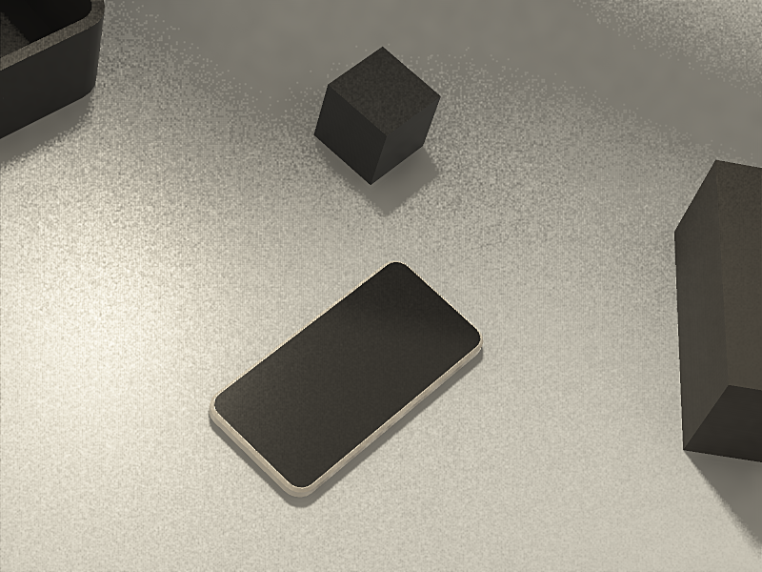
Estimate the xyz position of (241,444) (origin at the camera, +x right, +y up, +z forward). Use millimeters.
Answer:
(-70, -80, 937)

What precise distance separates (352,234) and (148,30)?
0.582 ft

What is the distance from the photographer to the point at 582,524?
95.7 cm

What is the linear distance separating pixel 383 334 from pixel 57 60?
0.748 ft

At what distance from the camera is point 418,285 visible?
1009 millimetres

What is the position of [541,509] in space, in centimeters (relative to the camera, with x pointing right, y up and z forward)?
(8.3, -11.5, 95.7)

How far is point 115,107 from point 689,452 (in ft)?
1.212

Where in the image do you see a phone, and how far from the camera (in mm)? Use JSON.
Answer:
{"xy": [345, 377], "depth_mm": 967}

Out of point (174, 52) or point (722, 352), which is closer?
point (722, 352)

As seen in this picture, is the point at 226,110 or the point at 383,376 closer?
the point at 383,376

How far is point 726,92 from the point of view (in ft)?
3.762

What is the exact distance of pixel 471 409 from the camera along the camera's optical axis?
982mm

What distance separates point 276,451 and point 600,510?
172 mm

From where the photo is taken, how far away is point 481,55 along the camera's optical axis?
1123mm

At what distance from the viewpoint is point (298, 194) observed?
1037 mm

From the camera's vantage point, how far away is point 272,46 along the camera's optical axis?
109.3cm

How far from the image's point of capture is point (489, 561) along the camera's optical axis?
93.4cm

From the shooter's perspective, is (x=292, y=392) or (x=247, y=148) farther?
(x=247, y=148)
